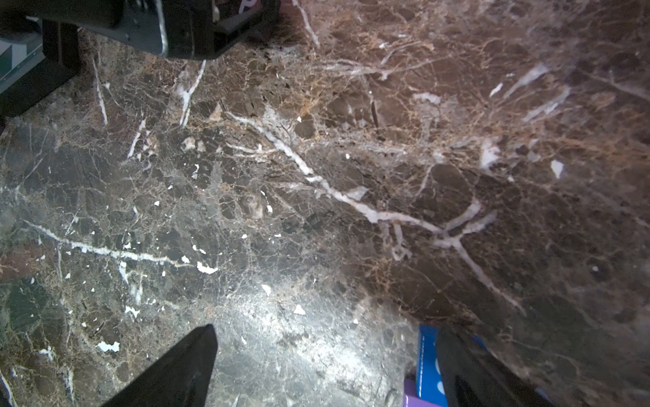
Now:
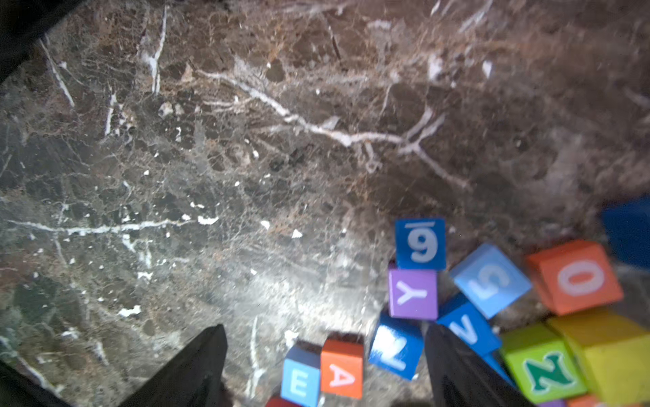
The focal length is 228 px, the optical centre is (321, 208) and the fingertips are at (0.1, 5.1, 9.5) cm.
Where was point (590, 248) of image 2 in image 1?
out of view
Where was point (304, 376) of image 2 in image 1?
out of view
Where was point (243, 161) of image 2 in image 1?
[255, 214]
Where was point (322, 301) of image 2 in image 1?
[316, 401]
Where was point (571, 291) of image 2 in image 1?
out of view
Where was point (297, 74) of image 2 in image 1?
[327, 133]
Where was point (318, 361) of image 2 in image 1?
out of view
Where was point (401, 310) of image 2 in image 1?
out of view
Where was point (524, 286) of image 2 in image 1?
out of view
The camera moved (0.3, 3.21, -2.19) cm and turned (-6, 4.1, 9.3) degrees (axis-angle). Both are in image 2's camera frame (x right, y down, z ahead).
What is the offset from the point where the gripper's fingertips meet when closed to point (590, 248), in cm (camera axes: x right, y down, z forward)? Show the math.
Match in image 1: out of view, so can't triangulate
Estimated depth: about 12.7 cm
Right of the camera: about 15.0 cm
Down from the camera: about 2.0 cm
Offset = (right, down, depth) - fingertips = (15.0, 2.0, 12.7) - (0.1, 5.1, 9.5) = (14.9, -3.1, 3.2) cm
Between the fingers? no
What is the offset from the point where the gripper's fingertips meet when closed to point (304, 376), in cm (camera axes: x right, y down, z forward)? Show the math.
Match in image 1: out of view, so can't triangulate
Estimated depth: about 17.3 cm
Right of the camera: about -1.3 cm
Down from the camera: about 11.9 cm
Offset = (right, down, depth) - fingertips = (-1.3, 11.9, 17.3) - (0.1, 5.1, 9.5) = (-1.4, 6.8, 7.8) cm
Between the fingers? no
